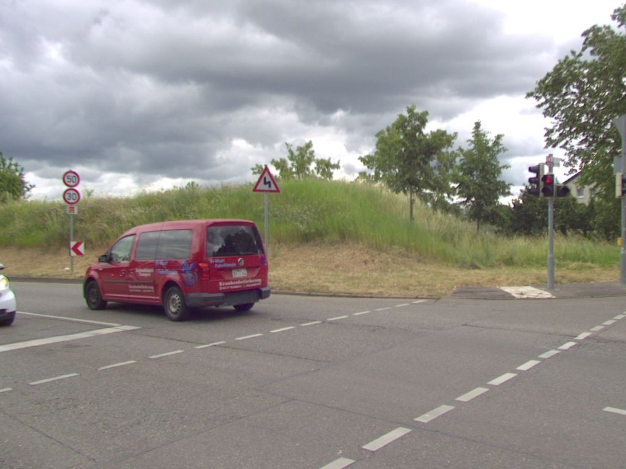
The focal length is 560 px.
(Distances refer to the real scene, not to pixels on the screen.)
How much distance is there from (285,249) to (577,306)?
577 cm

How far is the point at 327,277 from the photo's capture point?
15392mm

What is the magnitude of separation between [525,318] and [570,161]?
26.9m

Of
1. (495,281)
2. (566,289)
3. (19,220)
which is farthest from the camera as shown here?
(19,220)

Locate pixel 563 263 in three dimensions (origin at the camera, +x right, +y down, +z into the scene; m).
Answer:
(8.30, 0.94, 17.76)

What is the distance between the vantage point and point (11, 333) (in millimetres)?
9453

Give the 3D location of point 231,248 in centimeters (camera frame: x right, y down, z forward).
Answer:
(-132, 24, 928)

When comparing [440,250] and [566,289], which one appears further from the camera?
[440,250]

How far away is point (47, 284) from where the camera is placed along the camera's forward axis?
18985 mm

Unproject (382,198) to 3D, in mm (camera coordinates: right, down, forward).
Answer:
(3194, -1591, 25065)

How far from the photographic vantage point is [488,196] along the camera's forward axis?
77.9 feet

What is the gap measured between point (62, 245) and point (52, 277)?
5565 millimetres

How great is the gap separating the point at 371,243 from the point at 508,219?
9783mm

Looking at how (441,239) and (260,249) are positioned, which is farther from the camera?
(441,239)

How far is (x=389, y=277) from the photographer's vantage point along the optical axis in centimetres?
1528

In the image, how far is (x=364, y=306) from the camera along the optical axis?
444 inches

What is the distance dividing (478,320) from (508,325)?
0.73 meters

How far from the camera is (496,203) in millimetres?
24362

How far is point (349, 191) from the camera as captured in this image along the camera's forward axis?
74.9 feet

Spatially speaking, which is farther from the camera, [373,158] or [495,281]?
[373,158]

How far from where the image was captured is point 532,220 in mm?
48225

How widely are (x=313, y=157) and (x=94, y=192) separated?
17621 millimetres

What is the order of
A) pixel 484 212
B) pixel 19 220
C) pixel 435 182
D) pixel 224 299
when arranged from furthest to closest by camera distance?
pixel 19 220 > pixel 484 212 > pixel 435 182 > pixel 224 299
